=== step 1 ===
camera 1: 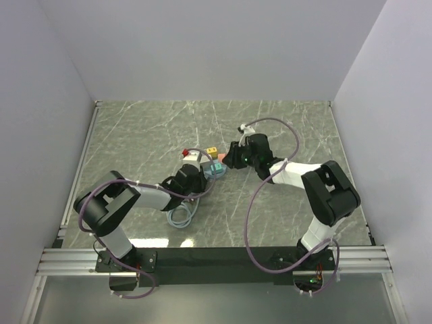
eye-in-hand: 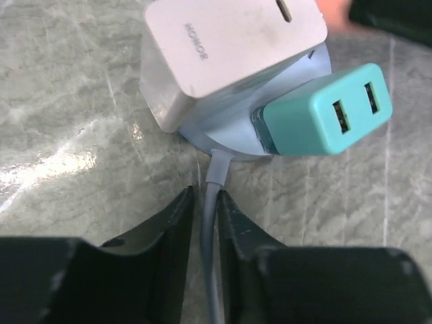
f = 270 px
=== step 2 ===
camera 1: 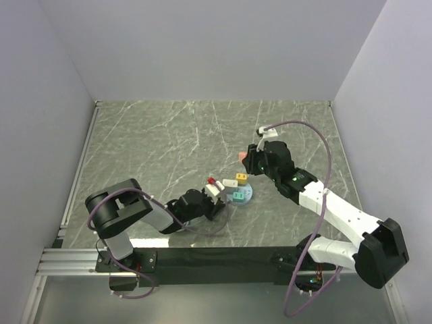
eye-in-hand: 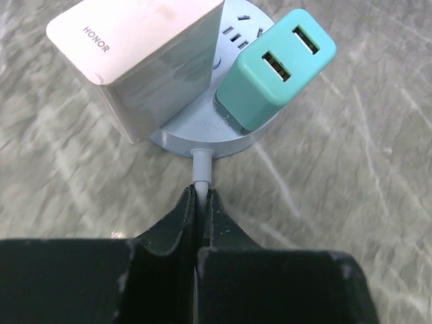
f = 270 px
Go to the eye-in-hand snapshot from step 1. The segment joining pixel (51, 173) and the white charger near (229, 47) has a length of 0.110 meters.
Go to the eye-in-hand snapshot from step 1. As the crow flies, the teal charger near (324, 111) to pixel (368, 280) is 0.075 meters.
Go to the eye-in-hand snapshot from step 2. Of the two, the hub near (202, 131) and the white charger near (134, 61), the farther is the hub.
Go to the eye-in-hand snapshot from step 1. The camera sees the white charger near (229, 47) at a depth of 0.074 meters.
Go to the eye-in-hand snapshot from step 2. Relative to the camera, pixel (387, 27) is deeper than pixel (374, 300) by 0.184 meters.
